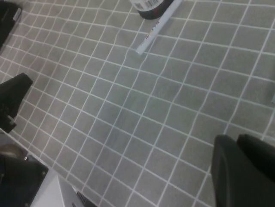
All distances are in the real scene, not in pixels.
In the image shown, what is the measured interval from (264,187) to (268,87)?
292mm

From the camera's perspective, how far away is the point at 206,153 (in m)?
0.344

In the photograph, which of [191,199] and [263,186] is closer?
[263,186]

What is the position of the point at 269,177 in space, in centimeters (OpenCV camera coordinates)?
(4.2, 2.2, 8.1)

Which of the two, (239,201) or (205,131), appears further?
(205,131)

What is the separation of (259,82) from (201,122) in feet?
0.293

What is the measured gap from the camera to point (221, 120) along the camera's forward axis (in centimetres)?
34.6

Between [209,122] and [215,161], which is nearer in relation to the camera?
[215,161]

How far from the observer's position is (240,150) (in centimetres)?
9.7

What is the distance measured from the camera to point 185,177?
35.1 centimetres

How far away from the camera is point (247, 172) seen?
0.267ft

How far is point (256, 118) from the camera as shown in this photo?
32.5cm

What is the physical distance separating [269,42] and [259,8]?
5.7cm

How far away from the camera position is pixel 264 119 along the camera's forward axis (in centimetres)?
32.0

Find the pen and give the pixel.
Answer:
[156,28]

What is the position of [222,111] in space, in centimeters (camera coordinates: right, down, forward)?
(11.7, 0.7, 34.9)

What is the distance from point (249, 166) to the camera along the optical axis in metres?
0.085
